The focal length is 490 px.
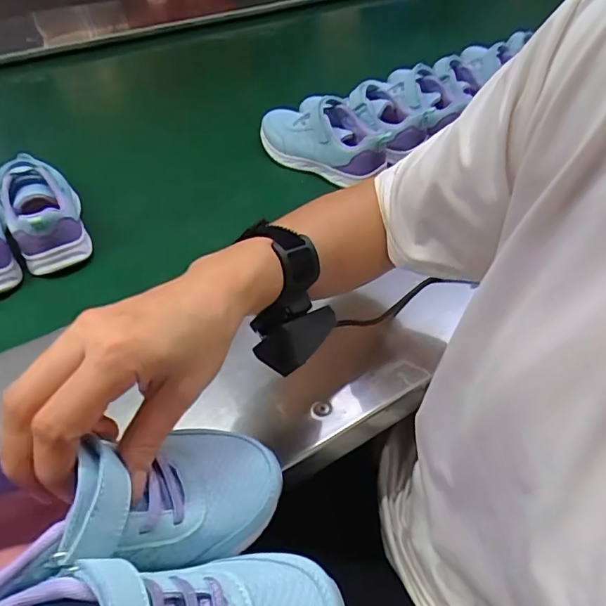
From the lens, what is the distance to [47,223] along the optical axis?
517mm

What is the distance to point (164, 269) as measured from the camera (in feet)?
2.097

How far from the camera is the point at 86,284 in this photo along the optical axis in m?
0.573

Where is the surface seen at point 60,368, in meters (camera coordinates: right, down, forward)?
(-0.108, 0.029, 0.220)

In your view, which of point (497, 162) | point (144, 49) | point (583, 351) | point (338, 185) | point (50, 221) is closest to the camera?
point (583, 351)

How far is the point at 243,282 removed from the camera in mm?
286

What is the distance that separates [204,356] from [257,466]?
0.081 meters

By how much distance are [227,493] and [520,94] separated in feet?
0.883

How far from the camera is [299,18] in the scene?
1251 mm

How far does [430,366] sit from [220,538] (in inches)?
9.65

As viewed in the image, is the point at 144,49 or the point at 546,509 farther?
the point at 144,49

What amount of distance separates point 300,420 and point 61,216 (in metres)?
0.348

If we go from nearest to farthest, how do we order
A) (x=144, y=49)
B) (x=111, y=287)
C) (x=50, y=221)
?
1. (x=50, y=221)
2. (x=111, y=287)
3. (x=144, y=49)

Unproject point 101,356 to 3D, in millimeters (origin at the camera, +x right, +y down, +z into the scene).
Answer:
(-89, 24, 219)

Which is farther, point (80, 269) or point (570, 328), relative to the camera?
point (80, 269)

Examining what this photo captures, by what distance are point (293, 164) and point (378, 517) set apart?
47.5cm

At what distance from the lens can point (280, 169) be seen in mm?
704

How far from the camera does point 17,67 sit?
3.262 feet

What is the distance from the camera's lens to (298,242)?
333 millimetres

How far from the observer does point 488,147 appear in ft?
0.953

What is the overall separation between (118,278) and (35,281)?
91 mm

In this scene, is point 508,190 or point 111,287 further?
point 111,287

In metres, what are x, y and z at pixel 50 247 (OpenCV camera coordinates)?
(-0.273, -0.060, 0.535)
